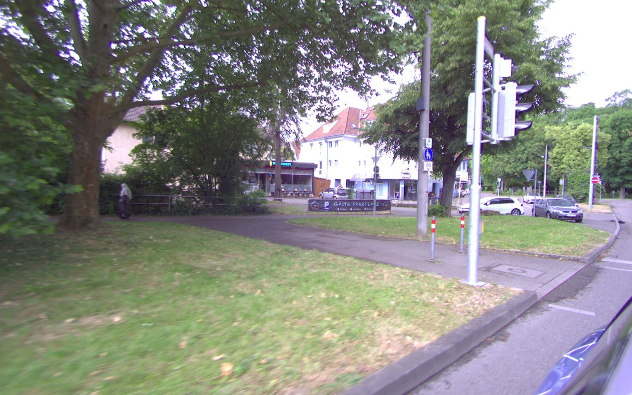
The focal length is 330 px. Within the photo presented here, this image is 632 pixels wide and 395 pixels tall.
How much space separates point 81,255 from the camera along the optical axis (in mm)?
6027

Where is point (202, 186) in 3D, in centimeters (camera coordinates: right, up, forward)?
(-630, 42, 1889)

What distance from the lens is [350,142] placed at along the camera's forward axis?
160ft

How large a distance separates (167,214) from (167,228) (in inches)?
280

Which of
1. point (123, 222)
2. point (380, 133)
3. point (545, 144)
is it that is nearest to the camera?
point (123, 222)

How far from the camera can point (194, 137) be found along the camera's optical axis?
16334 millimetres

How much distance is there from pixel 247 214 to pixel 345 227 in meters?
8.07

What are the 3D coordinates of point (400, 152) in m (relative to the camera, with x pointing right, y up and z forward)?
(5.39, 2.40, 19.97)

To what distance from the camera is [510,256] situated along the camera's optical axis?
774 cm

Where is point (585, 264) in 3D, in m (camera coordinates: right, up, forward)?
(5.98, -1.49, 7.15)

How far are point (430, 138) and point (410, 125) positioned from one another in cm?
153

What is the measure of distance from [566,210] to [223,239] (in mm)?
21059

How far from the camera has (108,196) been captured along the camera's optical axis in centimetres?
1621

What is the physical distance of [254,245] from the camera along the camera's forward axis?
8013 millimetres

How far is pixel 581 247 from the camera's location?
881cm

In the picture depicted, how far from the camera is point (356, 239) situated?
32.5ft

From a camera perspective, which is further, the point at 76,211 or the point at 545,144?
the point at 545,144

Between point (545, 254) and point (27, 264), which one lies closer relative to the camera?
point (27, 264)

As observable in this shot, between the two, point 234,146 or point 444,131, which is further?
point 444,131

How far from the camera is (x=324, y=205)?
21.8 meters

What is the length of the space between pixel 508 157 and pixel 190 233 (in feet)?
267

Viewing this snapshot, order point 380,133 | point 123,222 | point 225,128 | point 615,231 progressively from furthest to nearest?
point 380,133 → point 225,128 → point 615,231 → point 123,222

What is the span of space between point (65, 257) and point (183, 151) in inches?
609
